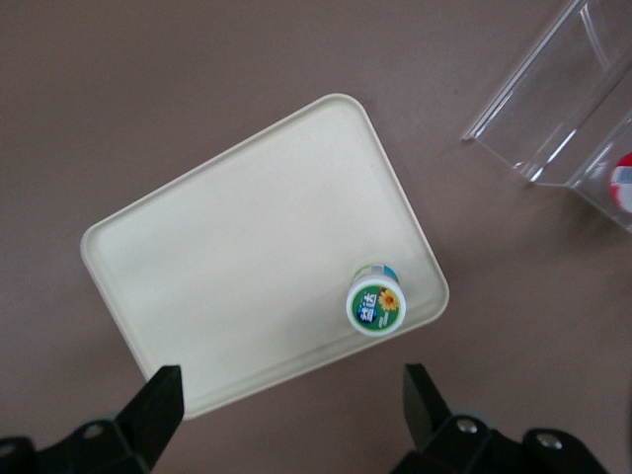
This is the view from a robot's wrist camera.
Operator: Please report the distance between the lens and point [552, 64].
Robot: 35.8 centimeters
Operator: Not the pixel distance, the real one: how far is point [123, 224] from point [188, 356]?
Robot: 17.5 centimeters
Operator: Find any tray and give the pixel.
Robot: [248, 257]
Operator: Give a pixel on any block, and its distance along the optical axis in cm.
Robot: I can't find the block in this picture.
